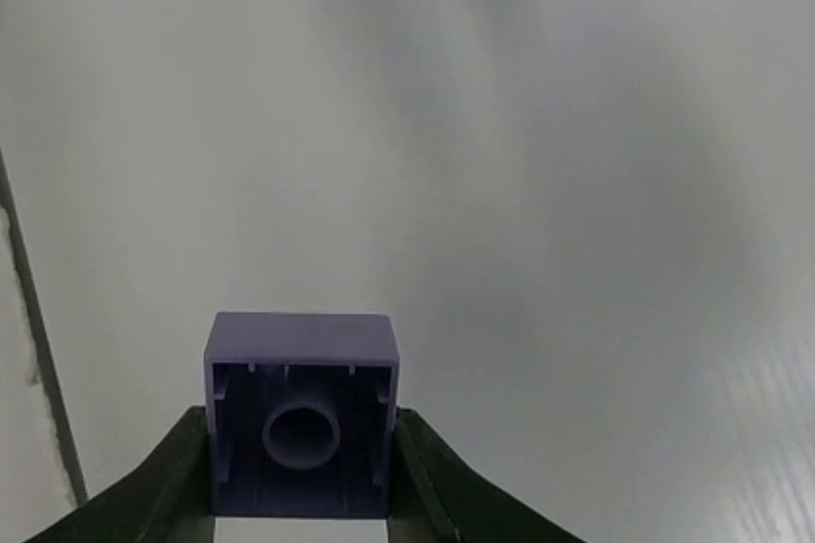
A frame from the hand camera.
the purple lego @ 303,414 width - 30 millimetres
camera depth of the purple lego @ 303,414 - 131 millimetres
